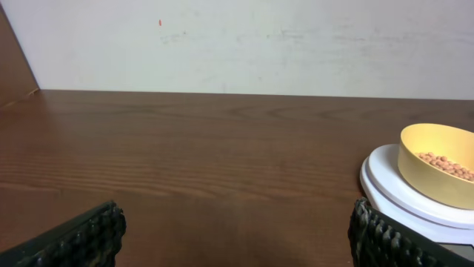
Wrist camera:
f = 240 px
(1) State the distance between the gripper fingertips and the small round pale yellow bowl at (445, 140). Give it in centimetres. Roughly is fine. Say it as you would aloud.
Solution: Thirty-five centimetres
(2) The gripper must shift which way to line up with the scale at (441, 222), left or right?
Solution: Right
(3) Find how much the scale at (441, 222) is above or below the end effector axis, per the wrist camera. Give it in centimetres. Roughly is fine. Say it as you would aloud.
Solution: Thirteen centimetres down
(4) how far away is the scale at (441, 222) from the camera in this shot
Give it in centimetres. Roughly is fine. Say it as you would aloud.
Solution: Twenty-six centimetres
